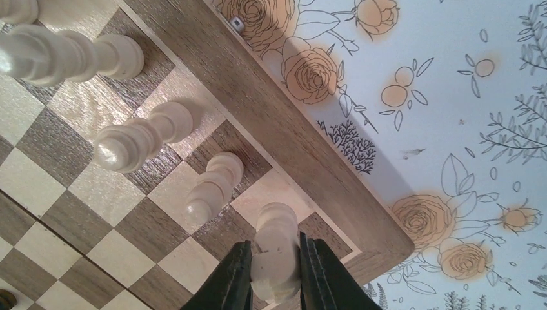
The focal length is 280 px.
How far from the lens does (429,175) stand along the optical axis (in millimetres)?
151

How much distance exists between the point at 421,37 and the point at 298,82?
6.1cm

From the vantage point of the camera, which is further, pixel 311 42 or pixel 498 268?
pixel 498 268

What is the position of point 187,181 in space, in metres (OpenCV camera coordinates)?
(-0.043, 0.012, 0.136)

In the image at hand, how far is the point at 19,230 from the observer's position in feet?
0.505

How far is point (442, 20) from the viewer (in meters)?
0.125

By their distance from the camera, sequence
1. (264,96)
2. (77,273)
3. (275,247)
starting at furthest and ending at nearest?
(77,273) → (264,96) → (275,247)

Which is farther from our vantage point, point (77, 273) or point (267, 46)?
point (77, 273)

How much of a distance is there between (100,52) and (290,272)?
0.098m

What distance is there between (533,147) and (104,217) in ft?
0.747

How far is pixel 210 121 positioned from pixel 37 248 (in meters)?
0.132

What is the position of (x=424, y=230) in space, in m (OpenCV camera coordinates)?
(0.089, 0.044, 0.163)

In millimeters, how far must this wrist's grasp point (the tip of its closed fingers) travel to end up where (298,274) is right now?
11

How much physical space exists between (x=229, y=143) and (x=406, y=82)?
0.091m

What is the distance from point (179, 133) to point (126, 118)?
32 millimetres

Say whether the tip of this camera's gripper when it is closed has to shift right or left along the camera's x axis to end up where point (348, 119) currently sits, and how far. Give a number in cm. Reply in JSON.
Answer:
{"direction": "right", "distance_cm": 3.6}

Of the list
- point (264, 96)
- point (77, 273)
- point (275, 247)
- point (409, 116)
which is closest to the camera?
point (275, 247)

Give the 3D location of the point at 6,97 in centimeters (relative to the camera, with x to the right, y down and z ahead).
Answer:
(-12.5, -2.8, 12.8)

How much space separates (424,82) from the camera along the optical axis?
135 millimetres

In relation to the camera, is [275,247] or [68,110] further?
[68,110]

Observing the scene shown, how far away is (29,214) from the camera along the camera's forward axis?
14.9cm

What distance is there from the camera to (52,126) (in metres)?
0.131

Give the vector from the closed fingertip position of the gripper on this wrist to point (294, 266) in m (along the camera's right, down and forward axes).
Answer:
(0.004, 0.000, -0.009)

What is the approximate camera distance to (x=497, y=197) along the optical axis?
0.153 metres

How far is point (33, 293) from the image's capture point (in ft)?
0.562

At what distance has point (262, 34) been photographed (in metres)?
0.133

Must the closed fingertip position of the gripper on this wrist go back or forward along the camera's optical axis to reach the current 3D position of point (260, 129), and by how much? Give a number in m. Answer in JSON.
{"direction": "forward", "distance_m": 0.029}
